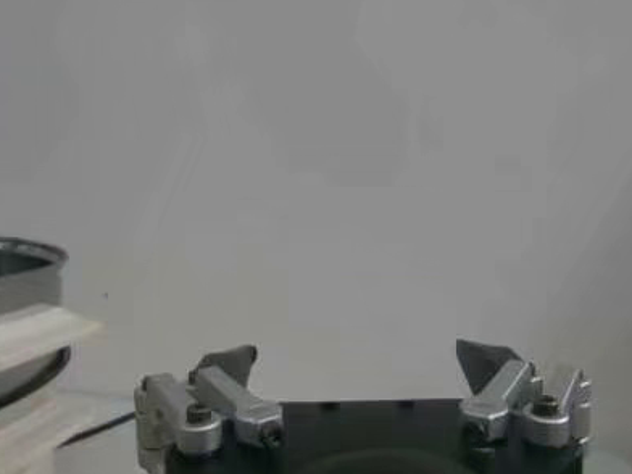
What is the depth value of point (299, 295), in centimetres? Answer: 65.3 centimetres.
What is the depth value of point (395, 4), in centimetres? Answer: 60.5 centimetres.
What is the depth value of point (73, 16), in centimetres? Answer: 66.1 centimetres.
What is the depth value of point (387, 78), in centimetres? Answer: 61.5 centimetres.
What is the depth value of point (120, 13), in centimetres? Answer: 65.2 centimetres.
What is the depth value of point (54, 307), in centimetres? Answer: 34.5 centimetres.
